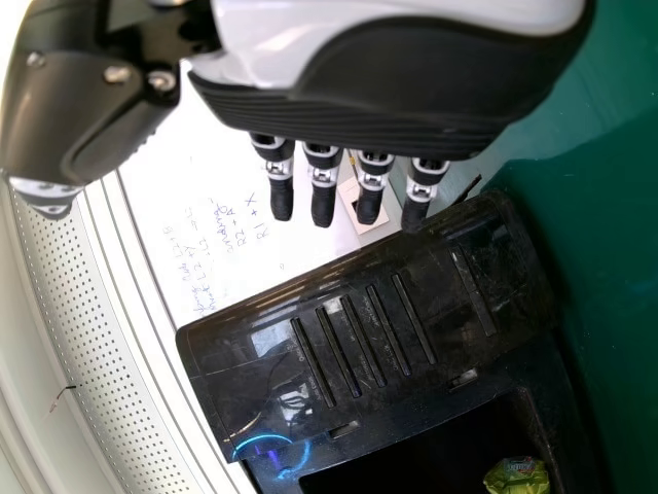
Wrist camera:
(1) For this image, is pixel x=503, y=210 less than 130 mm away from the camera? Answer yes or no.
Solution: no
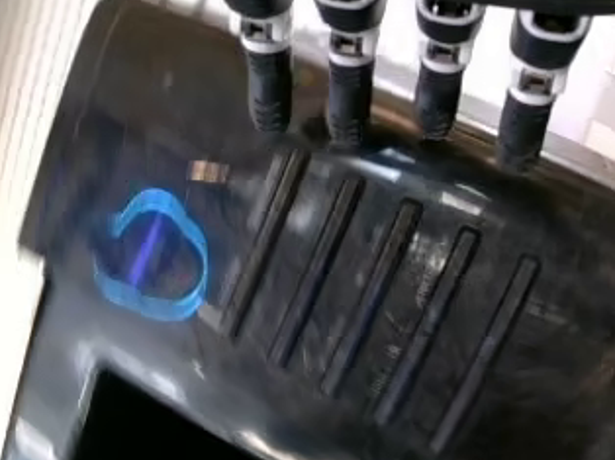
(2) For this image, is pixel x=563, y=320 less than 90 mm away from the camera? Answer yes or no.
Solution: no
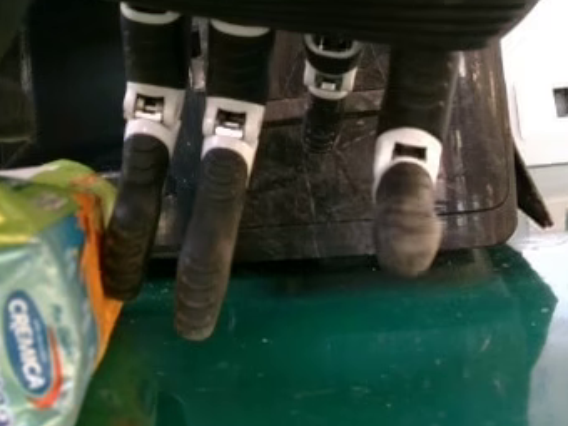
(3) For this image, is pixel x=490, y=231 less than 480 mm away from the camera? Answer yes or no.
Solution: yes
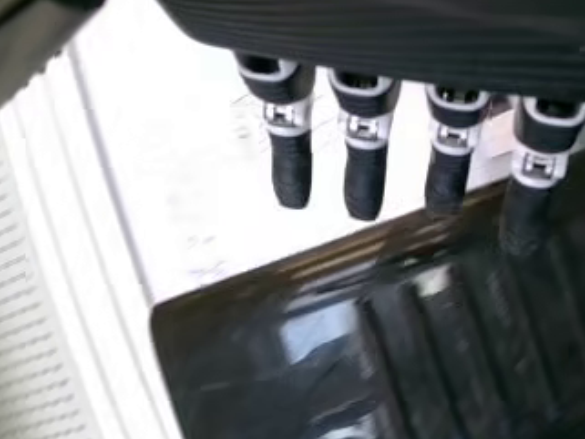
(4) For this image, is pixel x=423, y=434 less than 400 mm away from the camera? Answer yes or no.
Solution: yes
